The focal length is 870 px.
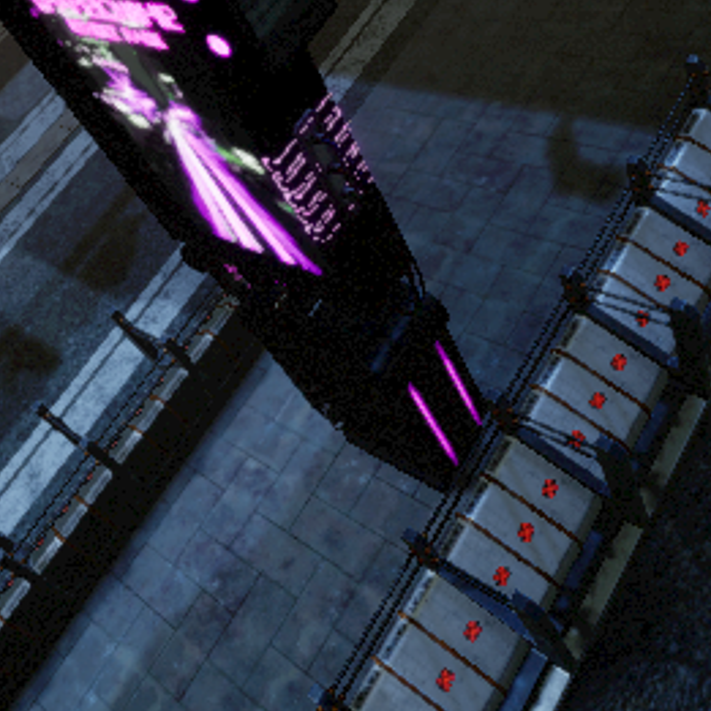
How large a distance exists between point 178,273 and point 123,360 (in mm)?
1276

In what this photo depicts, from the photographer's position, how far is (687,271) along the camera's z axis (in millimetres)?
7901

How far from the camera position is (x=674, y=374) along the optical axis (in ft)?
25.2

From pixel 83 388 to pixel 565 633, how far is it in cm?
573

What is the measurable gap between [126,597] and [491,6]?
8.27m

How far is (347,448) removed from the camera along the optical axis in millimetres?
8596

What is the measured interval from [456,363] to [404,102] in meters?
4.97

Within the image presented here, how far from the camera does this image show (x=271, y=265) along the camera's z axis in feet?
19.5

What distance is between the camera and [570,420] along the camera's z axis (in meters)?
7.42

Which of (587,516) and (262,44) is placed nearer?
(262,44)

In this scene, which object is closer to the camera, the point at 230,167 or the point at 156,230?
the point at 230,167

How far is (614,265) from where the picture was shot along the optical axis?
25.6 ft

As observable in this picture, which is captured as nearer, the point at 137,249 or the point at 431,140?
the point at 431,140

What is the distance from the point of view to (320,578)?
8.05 meters

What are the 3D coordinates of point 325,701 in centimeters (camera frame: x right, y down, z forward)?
(-26, 220, 625)

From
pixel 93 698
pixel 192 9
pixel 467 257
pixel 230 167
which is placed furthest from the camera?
pixel 467 257

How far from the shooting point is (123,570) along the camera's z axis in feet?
28.6

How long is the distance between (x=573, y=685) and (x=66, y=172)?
9.38 metres

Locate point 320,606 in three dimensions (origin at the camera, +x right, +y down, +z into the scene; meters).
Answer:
(-0.37, 2.05, 7.94)

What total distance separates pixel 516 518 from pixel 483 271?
2.83 meters

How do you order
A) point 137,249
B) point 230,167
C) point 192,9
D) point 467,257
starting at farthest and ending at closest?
point 137,249 > point 467,257 > point 230,167 > point 192,9

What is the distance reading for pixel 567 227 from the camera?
904cm

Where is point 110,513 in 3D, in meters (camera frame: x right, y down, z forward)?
(-2.41, 1.49, 8.55)
